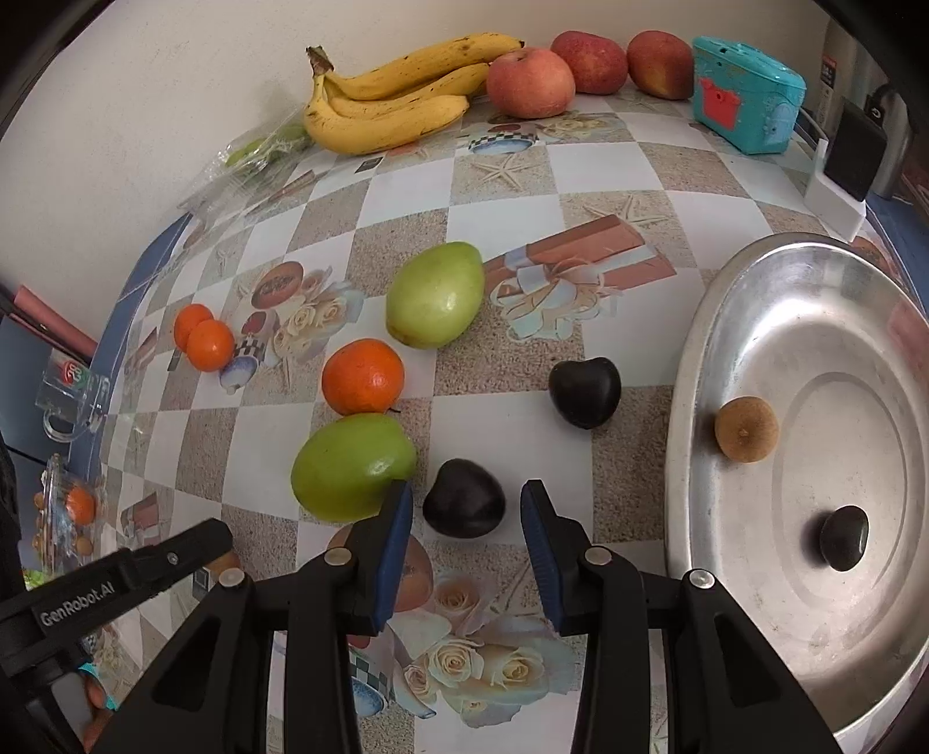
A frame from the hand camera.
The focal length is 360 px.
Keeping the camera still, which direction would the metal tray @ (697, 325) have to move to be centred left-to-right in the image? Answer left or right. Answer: left
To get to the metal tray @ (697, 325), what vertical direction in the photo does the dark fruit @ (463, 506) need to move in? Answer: up
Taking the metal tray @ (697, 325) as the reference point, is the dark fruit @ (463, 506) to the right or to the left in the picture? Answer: left
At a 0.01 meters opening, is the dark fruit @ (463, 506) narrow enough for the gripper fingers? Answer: no
